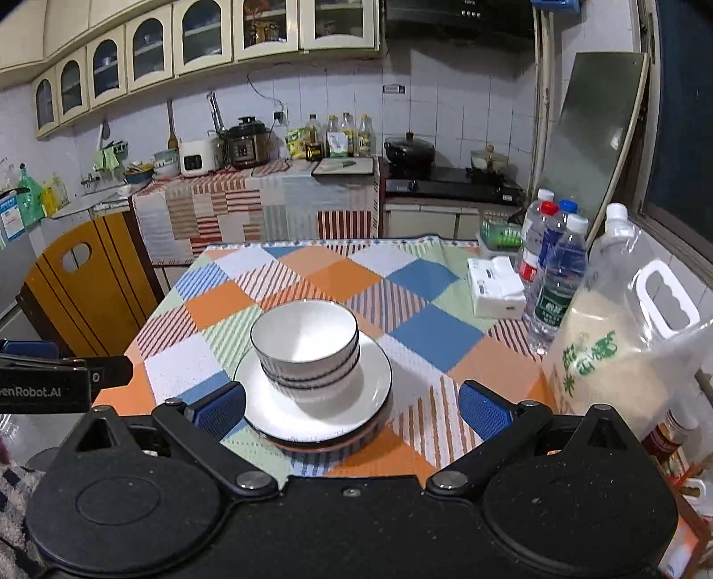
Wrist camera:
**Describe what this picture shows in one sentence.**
A black robot gripper faces a kitchen table with a colourful patchwork cloth, holding stacked white bowls and plates, with bottles and a bag to the right and a counter, stove and cabinets behind.

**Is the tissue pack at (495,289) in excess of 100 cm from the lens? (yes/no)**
No.

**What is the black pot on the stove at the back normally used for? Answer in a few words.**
Cooking food

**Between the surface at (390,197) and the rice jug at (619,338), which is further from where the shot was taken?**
Looks like the surface at (390,197).

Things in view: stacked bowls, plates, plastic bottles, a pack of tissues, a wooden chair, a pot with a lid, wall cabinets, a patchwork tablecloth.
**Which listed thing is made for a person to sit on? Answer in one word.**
Chair

